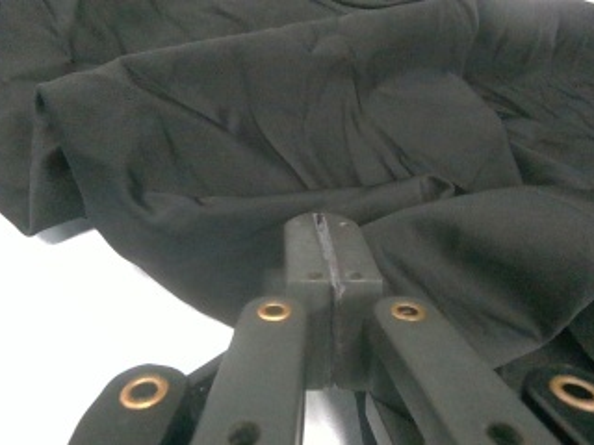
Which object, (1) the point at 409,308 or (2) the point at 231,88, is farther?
(2) the point at 231,88

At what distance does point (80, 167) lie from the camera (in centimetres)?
8.8

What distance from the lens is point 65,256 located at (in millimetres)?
108

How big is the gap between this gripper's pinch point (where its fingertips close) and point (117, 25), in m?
0.11

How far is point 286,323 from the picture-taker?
2.55 inches

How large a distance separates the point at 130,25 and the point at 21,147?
0.08 meters

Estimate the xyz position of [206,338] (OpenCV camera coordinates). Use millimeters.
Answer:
(-23, 30, 102)

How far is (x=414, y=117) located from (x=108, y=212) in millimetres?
110

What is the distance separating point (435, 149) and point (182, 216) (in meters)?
0.10

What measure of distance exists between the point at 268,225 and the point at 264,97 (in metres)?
0.04

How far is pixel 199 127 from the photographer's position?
0.341 feet

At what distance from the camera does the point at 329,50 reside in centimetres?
12.8

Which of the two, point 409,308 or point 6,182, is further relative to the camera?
point 6,182

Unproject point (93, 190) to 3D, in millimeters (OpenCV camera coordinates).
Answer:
(-46, -7, 89)

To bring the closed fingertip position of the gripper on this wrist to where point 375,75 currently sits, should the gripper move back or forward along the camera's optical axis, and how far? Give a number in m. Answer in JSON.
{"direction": "forward", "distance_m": 0.030}

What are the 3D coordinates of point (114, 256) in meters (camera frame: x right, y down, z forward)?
(-0.052, 0.010, 0.112)

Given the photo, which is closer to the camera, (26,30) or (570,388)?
(570,388)

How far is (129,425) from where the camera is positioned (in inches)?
1.89

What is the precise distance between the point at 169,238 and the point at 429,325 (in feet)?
0.19

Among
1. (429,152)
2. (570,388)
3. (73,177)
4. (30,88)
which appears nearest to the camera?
(570,388)

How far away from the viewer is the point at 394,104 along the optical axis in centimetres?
14.8

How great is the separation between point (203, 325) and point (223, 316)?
0.01 metres

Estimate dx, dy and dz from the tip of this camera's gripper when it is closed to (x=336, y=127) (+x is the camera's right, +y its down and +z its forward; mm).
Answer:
(8, -38, 15)

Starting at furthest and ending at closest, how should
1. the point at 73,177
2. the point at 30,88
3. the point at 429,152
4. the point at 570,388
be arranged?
the point at 429,152 > the point at 30,88 > the point at 73,177 > the point at 570,388

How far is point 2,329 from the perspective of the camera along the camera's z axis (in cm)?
9.4

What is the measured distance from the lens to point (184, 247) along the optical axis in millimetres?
91

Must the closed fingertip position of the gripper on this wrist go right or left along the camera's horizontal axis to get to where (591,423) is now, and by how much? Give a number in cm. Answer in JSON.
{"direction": "right", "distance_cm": 3.1}
